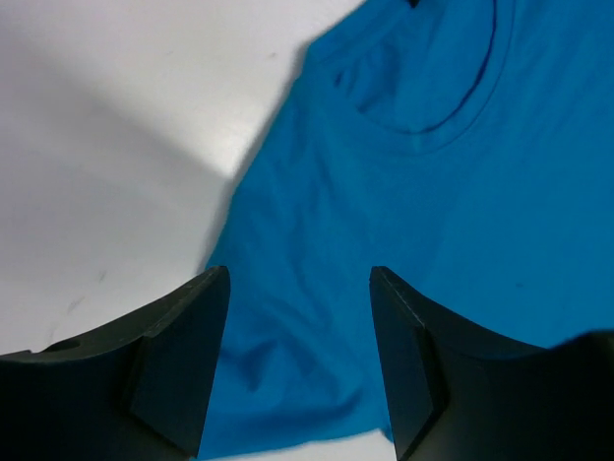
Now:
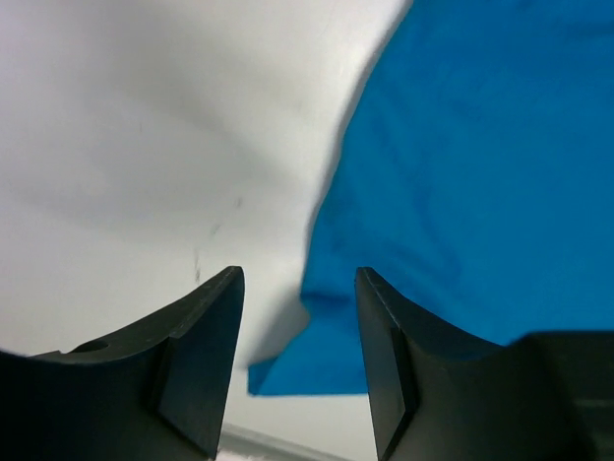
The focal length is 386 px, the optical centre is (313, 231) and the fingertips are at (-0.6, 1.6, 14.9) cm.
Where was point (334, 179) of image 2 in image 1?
[218, 242]
